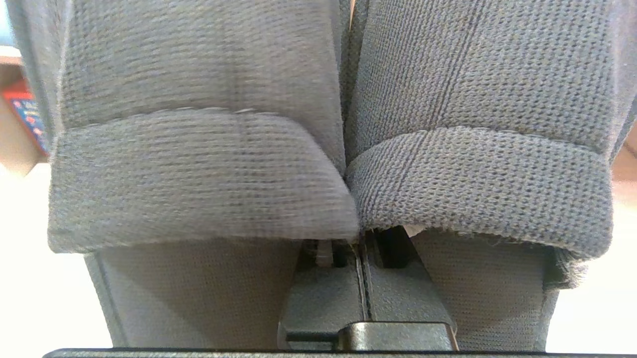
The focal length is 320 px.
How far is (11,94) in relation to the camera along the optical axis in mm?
723

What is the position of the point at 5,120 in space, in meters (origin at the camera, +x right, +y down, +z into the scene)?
(-0.741, -0.136, 0.745)

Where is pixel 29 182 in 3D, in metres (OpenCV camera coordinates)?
(-0.728, 0.010, 0.792)

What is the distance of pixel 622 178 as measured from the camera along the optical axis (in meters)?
1.108

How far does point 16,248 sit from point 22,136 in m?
0.274

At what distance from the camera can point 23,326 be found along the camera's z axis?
2.136ft

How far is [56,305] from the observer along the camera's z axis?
2.238 ft

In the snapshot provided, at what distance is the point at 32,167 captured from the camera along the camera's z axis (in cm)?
82.0

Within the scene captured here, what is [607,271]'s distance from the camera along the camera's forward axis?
867 mm

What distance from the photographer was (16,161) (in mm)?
777

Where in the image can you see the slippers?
[398,179]

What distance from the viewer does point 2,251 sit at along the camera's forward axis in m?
0.745
